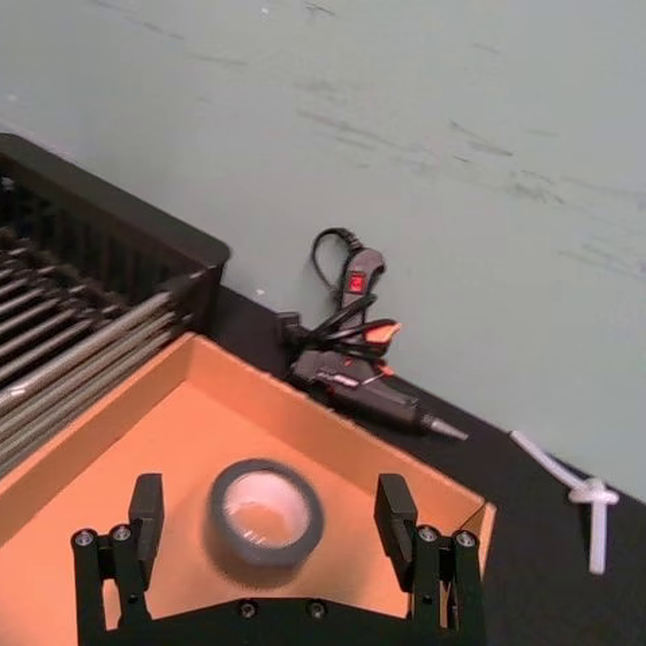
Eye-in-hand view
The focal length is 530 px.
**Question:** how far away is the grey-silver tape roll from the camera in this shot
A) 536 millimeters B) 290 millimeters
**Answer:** B

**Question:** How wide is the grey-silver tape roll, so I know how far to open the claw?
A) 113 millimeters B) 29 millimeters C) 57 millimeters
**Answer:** C

